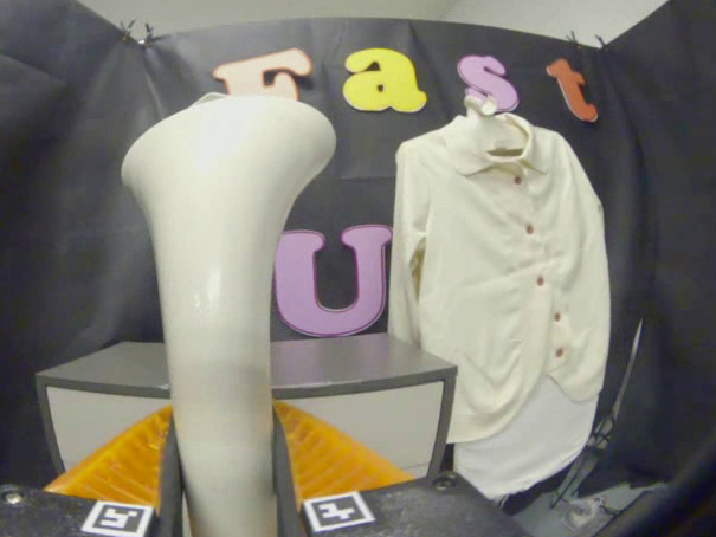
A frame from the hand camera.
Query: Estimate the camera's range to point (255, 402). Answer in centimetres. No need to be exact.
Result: 12 cm.
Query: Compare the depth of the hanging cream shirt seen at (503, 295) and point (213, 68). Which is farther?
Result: Point (213, 68).
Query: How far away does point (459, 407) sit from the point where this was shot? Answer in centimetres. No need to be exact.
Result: 58 cm.
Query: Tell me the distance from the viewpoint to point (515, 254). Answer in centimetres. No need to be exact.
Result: 63 cm.
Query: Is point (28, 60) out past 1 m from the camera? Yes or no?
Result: No.
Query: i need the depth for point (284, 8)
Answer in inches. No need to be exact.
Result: 70 in.
